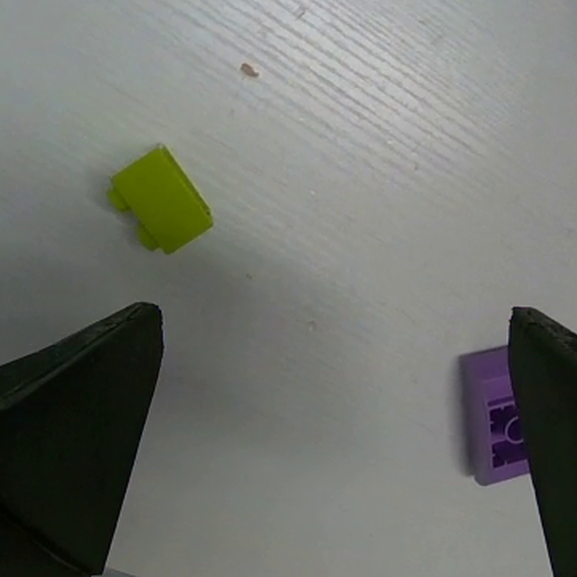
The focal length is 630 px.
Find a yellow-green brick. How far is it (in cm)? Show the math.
Location: (151, 187)
Opposite edges: (131, 164), (188, 242)
Size in pixels = sqrt((188 - 131)**2 + (242 - 164)**2) = 97 px
True size ~ 3.1 cm
Depth = focal length * true size / size in pixels = 630 * 3.1 / 97 = 20.1 cm
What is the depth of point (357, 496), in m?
0.29
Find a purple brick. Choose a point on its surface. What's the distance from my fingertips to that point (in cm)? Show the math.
Where the fingertips would meet: pixel (331, 319), depth ~ 14.9 cm
Purple brick: pixel (499, 459), depth ~ 28.0 cm
Forward = object depth - fingertip depth = 28.0 - 14.9 = 13.1 cm
Right of the fingertips ~ 7.0 cm
Down from the fingertips ~ 7.7 cm
Total distance = sqrt(forward**2 + right**2 + down**2) = sqrt(13.1**2 + 7.0**2 + 7.7**2) = 16.7 cm
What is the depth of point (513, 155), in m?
0.27
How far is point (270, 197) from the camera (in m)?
0.25
